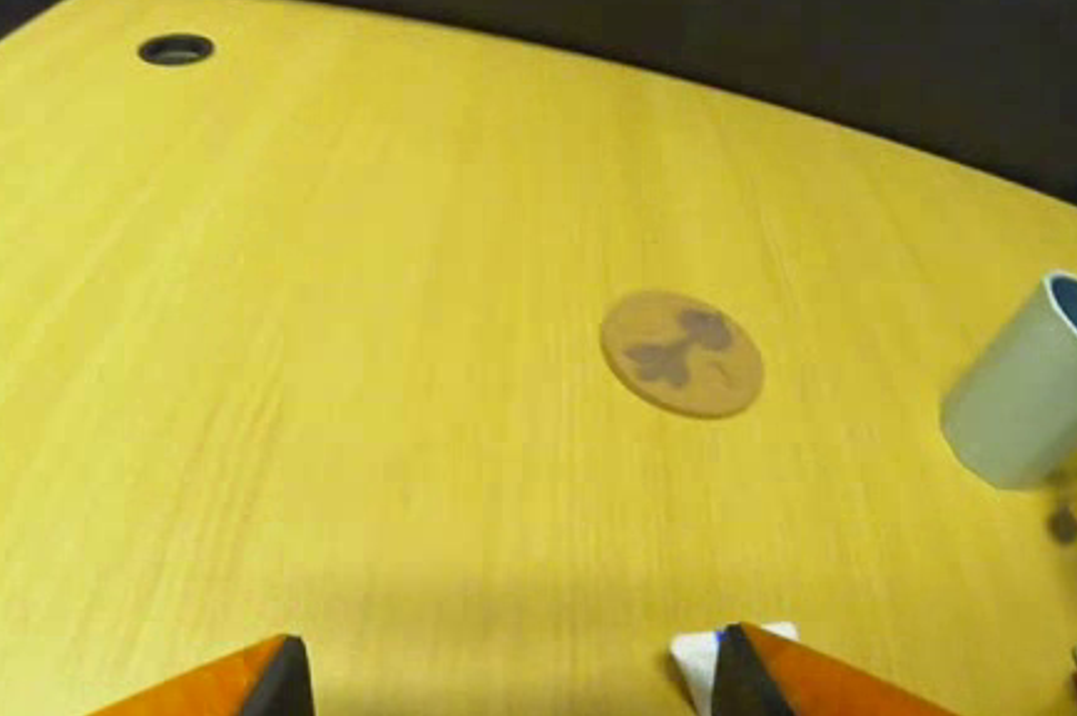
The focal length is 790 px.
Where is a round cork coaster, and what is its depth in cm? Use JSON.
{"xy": [682, 349], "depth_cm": 35.3}
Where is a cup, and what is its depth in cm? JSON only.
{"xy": [1048, 386], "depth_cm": 30.4}
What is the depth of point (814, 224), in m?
0.484
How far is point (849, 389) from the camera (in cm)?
36.4
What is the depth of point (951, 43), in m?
0.568
